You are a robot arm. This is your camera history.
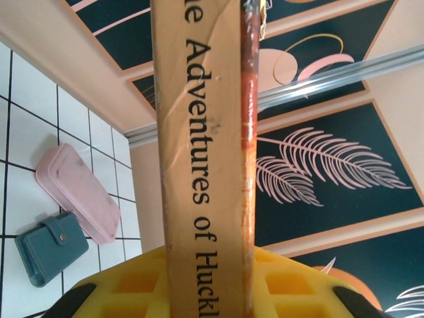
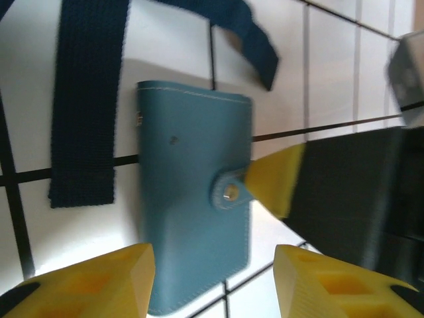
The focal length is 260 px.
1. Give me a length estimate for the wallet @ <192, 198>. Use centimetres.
10.6 cm.
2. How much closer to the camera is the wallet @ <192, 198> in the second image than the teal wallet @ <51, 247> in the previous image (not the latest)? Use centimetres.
24.3 cm.
